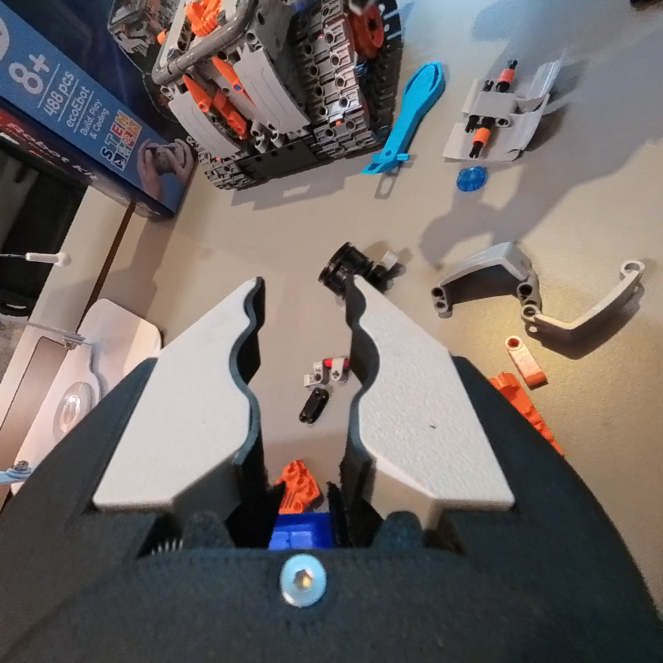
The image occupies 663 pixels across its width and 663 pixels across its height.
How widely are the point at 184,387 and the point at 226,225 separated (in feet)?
0.931

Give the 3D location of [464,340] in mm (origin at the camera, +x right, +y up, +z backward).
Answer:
(68, -4, -201)

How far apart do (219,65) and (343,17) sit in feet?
0.253

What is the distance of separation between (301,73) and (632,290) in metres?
0.222

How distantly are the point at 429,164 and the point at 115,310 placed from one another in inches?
13.29

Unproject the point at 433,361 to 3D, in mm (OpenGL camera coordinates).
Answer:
(24, -7, -94)

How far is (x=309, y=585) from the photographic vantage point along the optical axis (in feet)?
0.172

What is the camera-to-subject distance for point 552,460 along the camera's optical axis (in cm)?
7.3

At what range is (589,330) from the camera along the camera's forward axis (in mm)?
168

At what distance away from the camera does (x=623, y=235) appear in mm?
179

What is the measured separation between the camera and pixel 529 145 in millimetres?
214

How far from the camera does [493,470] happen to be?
70 mm

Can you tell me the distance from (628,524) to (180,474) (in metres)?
0.169

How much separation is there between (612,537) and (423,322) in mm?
159

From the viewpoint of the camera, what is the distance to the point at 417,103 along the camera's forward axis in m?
0.251

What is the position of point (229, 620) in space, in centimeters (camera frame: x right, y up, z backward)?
(-1.3, -3.5, -4.6)

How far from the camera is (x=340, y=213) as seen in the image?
0.270 meters

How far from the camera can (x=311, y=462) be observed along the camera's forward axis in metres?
0.225
